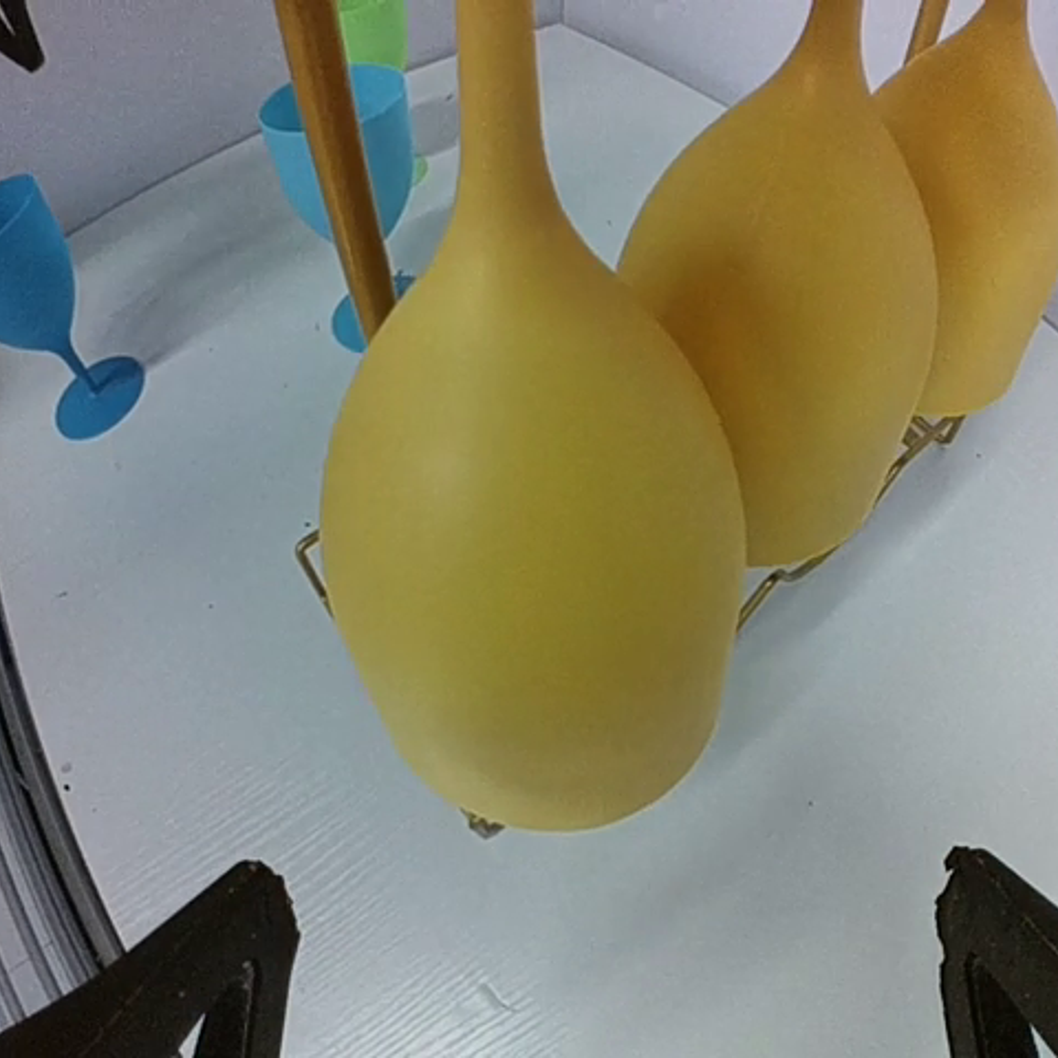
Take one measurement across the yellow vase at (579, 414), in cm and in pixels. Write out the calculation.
Real size: about 5.5 cm
Endpoints: (340, 414), (715, 414)
Apparent size = 715 - 340 = 375 px
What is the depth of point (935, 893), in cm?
30.0
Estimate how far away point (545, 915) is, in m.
0.298
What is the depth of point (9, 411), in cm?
43.8
